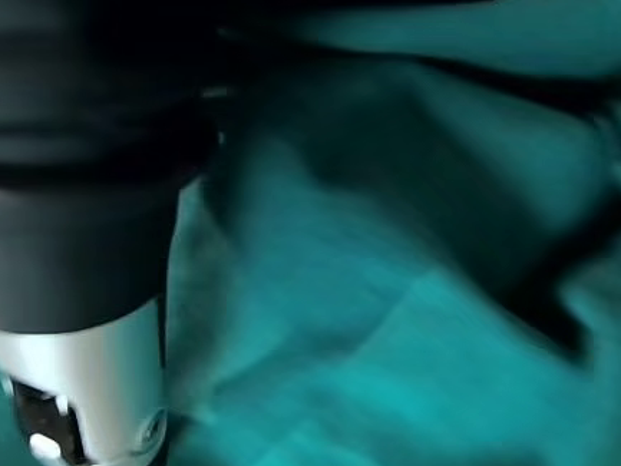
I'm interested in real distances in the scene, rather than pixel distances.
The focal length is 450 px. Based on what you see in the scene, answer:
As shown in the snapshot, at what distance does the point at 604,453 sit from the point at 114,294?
93 mm

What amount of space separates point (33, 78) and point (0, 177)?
0.052ft

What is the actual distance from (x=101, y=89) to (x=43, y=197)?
1.7 centimetres

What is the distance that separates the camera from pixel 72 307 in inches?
2.60

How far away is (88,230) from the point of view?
0.06 metres

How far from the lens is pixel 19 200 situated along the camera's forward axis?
0.207 ft

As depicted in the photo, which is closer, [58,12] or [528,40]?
[58,12]

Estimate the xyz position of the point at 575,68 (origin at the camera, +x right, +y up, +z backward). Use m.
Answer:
(0.053, 0.033, -0.094)

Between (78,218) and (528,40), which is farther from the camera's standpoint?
(528,40)

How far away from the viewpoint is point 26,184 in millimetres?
63

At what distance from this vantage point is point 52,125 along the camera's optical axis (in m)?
0.06

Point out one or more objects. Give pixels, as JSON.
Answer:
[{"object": "fabric", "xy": [433, 321]}]

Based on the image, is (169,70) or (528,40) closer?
(169,70)

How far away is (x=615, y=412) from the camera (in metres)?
0.09

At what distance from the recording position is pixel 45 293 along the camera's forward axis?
65 millimetres

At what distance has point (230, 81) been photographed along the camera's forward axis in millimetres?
87

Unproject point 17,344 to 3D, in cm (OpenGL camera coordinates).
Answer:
(-4.5, -1.7, -6.7)
